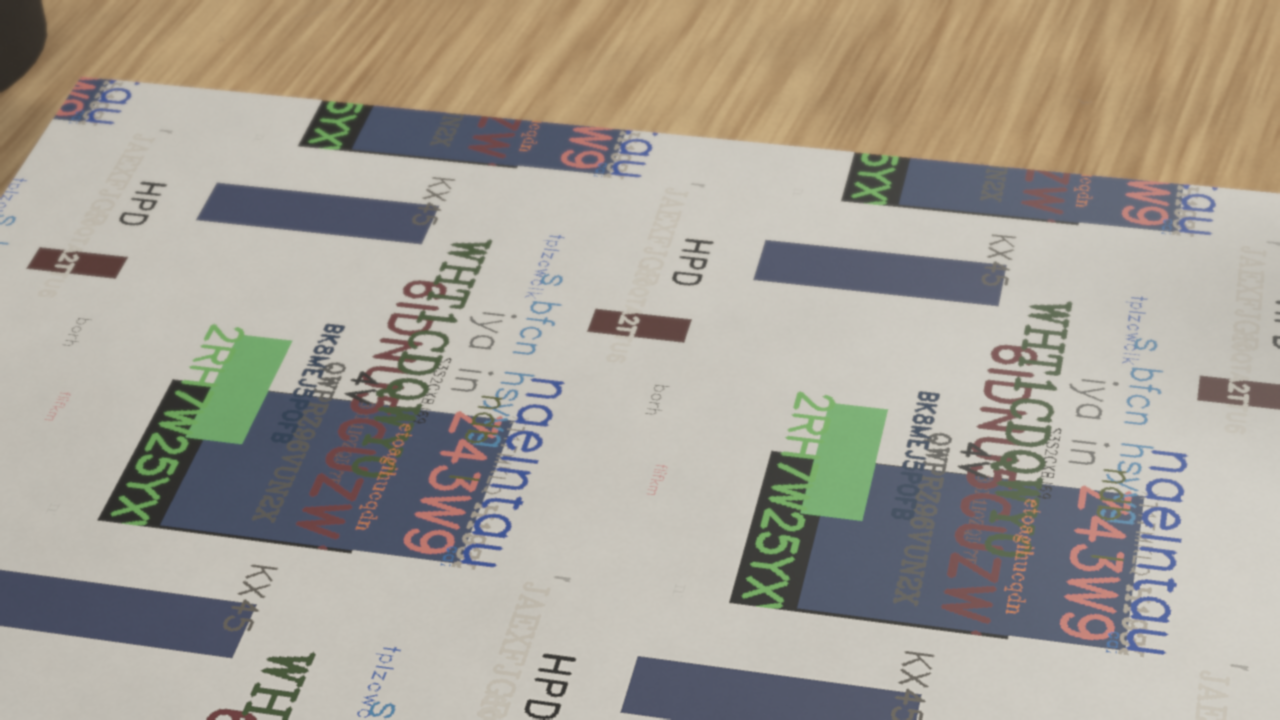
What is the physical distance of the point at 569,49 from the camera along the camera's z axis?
512 mm

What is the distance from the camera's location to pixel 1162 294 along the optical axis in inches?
17.11

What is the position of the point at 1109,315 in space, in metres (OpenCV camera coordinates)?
(0.073, -0.007, 0.431)

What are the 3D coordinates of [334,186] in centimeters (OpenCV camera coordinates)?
(-5.2, -2.9, 46.6)

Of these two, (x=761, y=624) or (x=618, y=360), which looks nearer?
(x=761, y=624)

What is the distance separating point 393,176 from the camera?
1.532 ft

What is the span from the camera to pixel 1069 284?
0.437 metres

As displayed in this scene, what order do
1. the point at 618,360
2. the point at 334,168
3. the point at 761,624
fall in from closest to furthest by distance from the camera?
the point at 761,624 → the point at 618,360 → the point at 334,168

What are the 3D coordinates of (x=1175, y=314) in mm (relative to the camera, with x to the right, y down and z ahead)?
(84, -7, 431)

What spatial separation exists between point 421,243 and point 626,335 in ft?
0.138

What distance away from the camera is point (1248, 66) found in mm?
498

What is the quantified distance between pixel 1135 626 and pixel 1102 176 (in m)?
0.104

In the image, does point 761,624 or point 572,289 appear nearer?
point 761,624

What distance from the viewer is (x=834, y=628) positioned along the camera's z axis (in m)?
0.382

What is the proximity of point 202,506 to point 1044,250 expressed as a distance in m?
0.140

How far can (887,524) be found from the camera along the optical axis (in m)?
0.397

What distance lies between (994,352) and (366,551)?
0.102 m

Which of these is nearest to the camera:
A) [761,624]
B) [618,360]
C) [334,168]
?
[761,624]

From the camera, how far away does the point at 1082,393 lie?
16.43 inches

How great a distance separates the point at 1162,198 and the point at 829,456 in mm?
84

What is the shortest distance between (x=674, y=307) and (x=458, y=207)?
45 mm

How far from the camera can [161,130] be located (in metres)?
0.480
